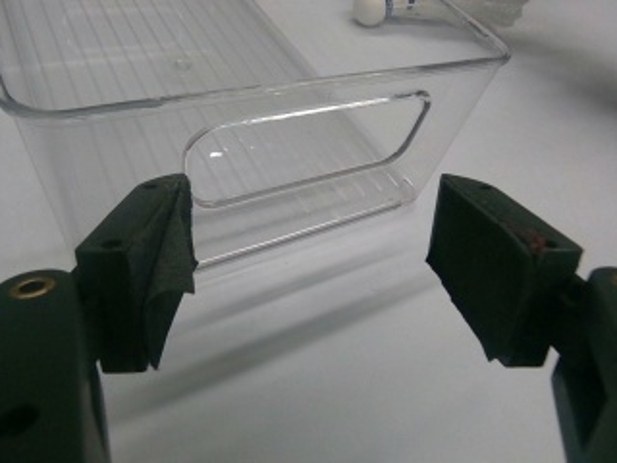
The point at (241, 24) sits 0.273 m from the camera.
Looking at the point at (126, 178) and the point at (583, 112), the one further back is the point at (583, 112).
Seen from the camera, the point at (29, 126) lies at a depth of 0.081 m.
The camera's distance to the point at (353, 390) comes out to 0.140 m.
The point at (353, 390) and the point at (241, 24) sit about 0.239 m from each other.
